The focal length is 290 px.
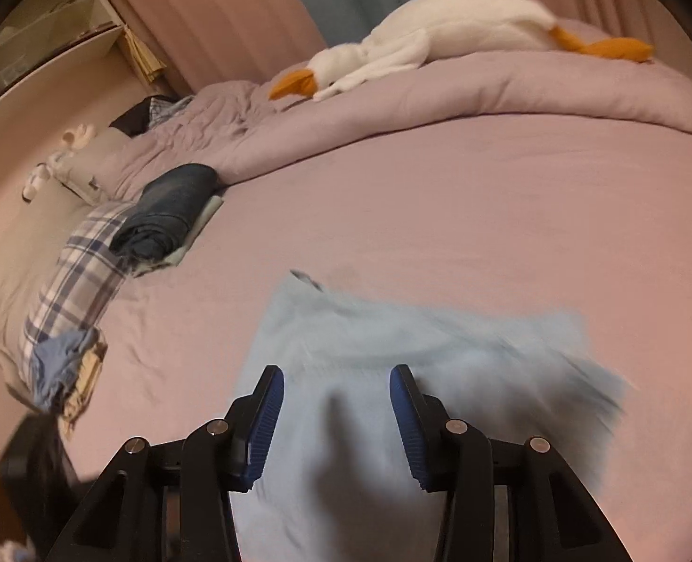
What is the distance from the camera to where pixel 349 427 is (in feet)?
0.48

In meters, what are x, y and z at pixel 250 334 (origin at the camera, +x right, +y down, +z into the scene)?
(-0.089, 0.049, 0.258)

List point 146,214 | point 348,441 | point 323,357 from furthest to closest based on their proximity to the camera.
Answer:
point 146,214
point 323,357
point 348,441

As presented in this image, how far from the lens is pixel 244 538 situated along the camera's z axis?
0.427ft

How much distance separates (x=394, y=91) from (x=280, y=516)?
1.733 feet

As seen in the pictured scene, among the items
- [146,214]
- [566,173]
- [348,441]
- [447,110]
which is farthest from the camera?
[146,214]

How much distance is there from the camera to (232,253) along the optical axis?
0.38 m

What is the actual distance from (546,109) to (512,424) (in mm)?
422

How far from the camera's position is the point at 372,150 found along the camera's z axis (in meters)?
0.41

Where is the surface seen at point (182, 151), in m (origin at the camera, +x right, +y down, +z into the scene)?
(-0.525, -0.428, 0.770)

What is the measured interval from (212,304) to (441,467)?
1.045 ft

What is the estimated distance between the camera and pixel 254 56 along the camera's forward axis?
98.8 centimetres

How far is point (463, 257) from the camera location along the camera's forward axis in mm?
217

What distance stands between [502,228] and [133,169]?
97.1 cm

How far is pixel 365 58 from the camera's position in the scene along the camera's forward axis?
1.830 feet

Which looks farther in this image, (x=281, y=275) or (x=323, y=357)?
(x=281, y=275)

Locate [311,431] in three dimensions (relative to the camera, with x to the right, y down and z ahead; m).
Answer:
(-0.020, 0.087, 0.152)

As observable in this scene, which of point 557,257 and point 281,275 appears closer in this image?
point 557,257

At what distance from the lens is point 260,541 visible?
125 millimetres

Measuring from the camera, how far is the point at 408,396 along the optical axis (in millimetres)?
94

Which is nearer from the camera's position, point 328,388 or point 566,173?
point 328,388

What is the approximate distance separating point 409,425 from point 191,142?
102.7 centimetres

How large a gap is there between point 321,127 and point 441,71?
8.99 inches
